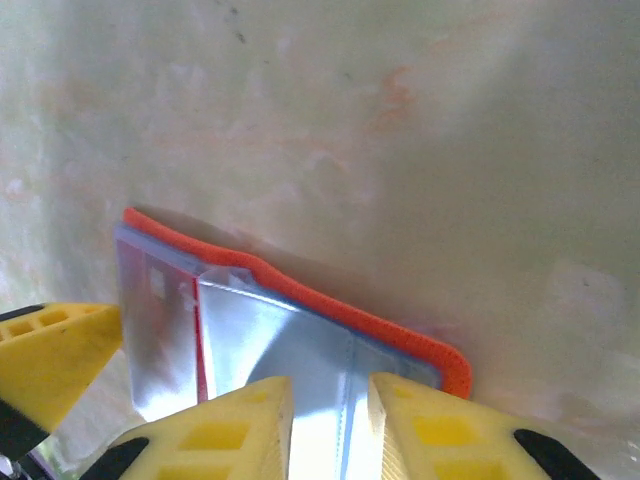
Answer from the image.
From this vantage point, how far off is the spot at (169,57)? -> 12.7 cm.
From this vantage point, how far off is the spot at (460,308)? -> 9.0 cm.
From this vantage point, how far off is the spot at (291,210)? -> 11.3 cm.
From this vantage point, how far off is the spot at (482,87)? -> 7.6 cm.
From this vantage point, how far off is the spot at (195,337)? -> 13.8 cm.
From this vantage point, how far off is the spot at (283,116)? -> 10.6 cm.
